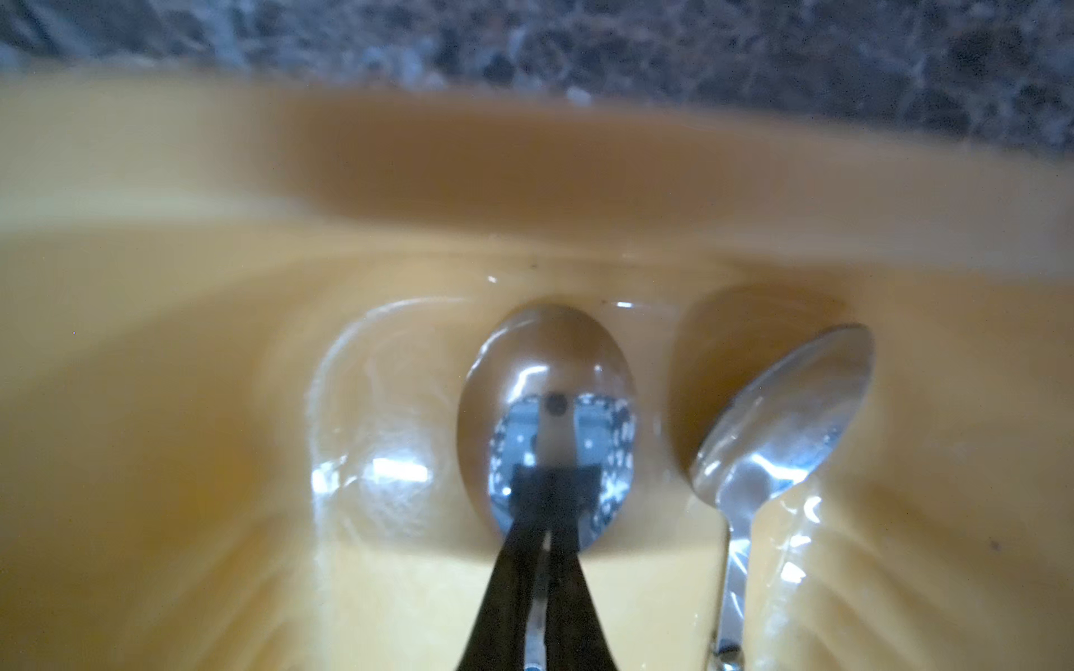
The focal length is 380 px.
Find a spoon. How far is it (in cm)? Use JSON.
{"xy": [546, 406], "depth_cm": 8.5}
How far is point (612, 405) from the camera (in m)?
0.09
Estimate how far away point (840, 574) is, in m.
0.11
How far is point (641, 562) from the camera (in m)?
0.10
